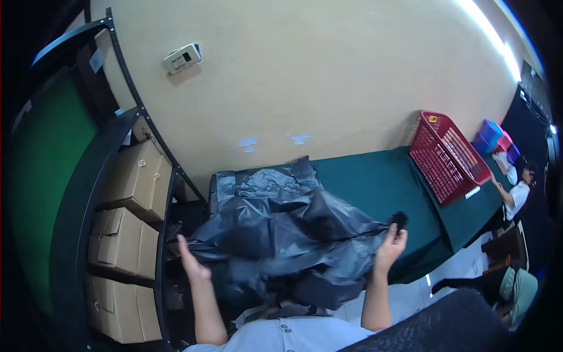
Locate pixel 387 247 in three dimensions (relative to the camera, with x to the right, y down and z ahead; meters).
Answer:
(0.243, 0.161, 0.351)

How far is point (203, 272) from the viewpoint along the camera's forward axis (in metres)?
0.344

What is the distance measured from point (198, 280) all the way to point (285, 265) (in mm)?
206

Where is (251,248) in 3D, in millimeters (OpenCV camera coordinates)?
(-68, 142, 345)

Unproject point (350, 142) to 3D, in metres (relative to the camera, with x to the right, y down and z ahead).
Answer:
(0.355, -0.197, 0.910)

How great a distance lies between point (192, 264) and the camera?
33.6 centimetres

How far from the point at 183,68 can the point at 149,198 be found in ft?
1.646

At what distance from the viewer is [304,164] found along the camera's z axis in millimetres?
957

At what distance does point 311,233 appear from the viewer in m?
0.350

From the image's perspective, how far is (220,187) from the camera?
84.6 cm

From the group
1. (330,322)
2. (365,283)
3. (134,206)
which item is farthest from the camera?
(134,206)

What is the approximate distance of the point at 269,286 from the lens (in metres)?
0.351

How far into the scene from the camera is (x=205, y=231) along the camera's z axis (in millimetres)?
383

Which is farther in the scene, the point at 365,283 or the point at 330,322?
the point at 365,283

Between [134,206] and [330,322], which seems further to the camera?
[134,206]

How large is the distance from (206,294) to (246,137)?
2.225 ft

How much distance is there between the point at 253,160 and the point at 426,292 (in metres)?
2.705

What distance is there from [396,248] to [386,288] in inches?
4.17

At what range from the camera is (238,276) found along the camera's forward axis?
0.313 metres

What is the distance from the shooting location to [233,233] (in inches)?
13.69

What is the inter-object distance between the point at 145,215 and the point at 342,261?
26.29 inches

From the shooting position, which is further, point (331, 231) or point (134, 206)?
point (134, 206)

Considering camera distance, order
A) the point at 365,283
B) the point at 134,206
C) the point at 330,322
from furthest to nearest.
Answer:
1. the point at 134,206
2. the point at 365,283
3. the point at 330,322
